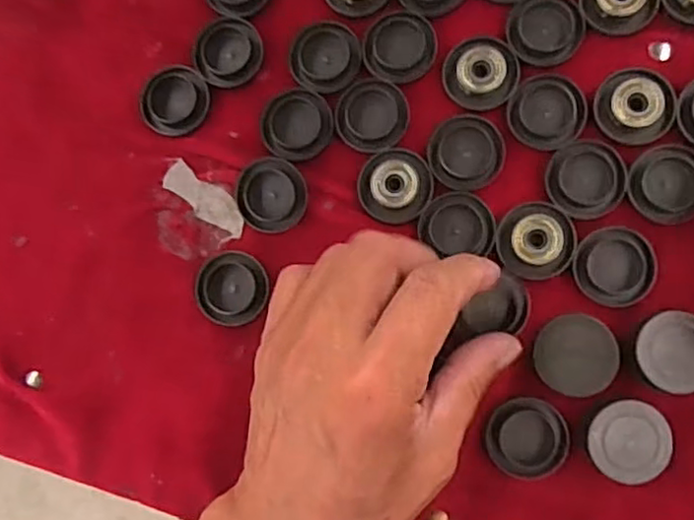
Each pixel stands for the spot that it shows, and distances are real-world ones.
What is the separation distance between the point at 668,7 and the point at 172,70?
22.5 centimetres

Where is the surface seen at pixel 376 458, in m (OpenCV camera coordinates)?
(0.009, 0.064, 0.215)

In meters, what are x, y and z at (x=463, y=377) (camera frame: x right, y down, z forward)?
(0.046, 0.046, 0.260)

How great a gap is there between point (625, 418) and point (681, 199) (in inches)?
3.71

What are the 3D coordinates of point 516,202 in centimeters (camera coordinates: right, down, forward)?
(7.4, -2.5, 28.9)

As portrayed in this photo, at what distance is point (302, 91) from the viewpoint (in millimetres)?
306

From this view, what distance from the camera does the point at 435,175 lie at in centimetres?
29.3

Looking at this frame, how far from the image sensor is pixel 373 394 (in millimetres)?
208

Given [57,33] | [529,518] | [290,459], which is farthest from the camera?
[57,33]

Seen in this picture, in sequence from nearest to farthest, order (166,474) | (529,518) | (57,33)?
(529,518) < (166,474) < (57,33)

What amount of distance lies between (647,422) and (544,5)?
182 millimetres

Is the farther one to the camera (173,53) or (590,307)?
(173,53)

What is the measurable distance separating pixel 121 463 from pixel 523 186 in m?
0.219

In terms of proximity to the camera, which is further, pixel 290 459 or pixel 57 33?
pixel 57 33

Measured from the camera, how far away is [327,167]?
30.5 cm

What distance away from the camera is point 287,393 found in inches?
8.95

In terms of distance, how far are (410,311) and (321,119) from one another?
120 mm

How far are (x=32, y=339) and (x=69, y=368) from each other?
0.081 ft

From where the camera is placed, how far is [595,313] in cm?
27.4

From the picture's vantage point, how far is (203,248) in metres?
0.312

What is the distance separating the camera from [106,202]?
0.324 m

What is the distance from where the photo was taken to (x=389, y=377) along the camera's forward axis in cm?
21.0
